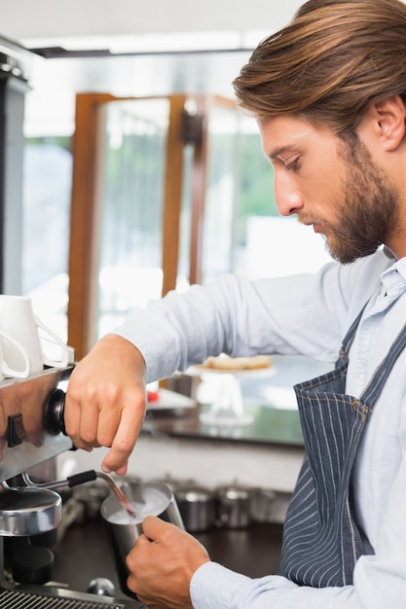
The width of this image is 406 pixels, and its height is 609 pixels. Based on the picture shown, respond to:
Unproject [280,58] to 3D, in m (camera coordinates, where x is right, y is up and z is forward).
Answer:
(0.11, 0.34, 1.03)

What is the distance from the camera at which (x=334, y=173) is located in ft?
3.40

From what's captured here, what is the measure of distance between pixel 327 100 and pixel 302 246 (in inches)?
196

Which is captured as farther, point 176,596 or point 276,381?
point 276,381

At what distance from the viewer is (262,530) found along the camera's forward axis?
5.64ft

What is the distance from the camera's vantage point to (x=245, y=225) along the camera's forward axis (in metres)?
6.29

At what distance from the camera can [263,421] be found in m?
2.27

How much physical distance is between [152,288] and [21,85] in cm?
298

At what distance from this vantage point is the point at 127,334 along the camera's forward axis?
1231mm

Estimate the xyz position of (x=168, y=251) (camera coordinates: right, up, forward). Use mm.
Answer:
(-206, 321, 4535)

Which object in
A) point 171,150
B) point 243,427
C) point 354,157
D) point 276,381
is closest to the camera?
point 354,157

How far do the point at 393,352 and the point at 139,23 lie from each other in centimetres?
211

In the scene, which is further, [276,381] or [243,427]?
[276,381]

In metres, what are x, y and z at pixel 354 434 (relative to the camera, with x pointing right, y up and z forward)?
(0.21, -0.18, 1.02)

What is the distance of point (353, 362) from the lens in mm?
1166

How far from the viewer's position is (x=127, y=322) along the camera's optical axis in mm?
1272

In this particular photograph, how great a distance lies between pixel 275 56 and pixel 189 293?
0.49 metres

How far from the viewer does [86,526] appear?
1675mm

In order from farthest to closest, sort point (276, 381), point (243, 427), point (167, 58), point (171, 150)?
point (276, 381)
point (171, 150)
point (243, 427)
point (167, 58)

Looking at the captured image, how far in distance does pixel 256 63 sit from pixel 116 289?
376 centimetres

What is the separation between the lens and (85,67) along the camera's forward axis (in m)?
1.75

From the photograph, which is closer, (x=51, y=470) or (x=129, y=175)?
(x=51, y=470)

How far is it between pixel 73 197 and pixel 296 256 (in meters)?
2.03
